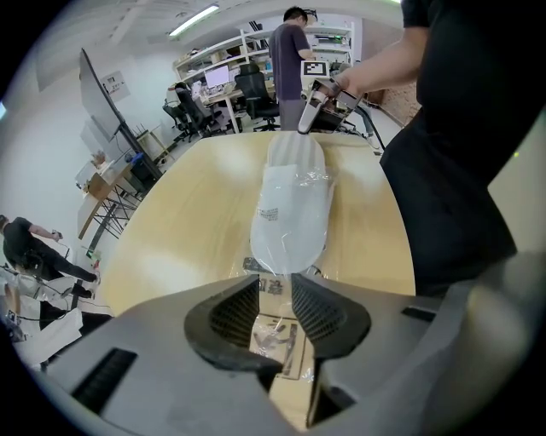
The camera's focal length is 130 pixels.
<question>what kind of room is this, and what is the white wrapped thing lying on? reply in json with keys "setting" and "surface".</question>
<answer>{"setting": "office or lab workspace", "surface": "light wooden table"}</answer>
<question>Need depth of the spot at pixel (172, 140) from the camera. Answer in millimetres. Roughly is fine.</question>
<answer>Around 2494 millimetres.</answer>
<question>Give me the difference in range between the spot at pixel (304, 128) and the point at (289, 214), the first being farther. Answer in millimetres. Roughly is fine.</question>
<answer>Around 103 millimetres.</answer>
<question>which is nearer, the spot at pixel (302, 218) or the spot at pixel (222, 138)</question>
<answer>The spot at pixel (302, 218).</answer>
<question>Does the spot at pixel (293, 238) lie beyond 60 millimetres of the camera?</question>
<answer>Yes.</answer>
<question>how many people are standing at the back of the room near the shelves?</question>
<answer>there's one person standing near the shelves.</answer>
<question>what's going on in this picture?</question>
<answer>a gripper is pointed at a long white item in clear plastic on a table, with a few people around the room.</answer>
